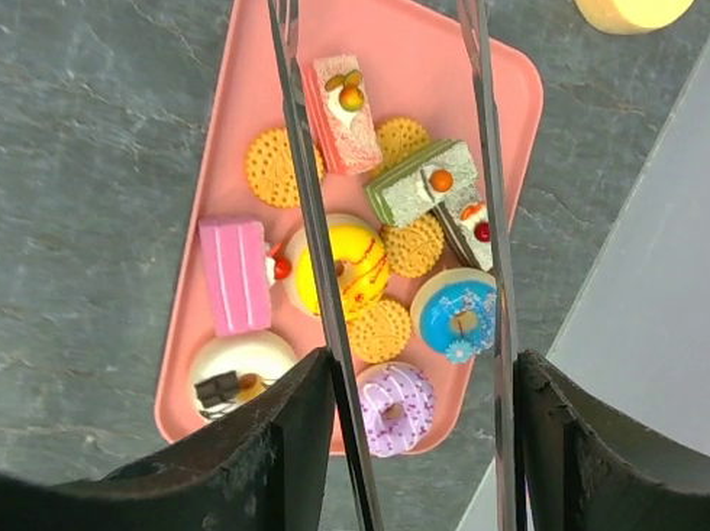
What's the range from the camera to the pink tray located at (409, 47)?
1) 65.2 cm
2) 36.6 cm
2)
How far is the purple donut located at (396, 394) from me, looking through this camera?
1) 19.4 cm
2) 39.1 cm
2)
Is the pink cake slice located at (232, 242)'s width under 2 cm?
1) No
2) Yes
1)
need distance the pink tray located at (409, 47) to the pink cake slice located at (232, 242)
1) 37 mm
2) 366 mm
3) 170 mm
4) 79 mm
3)
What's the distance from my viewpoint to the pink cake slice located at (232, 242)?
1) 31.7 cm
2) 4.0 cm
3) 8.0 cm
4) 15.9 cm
1)
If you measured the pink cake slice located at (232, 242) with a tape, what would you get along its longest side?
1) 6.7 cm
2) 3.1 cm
1)
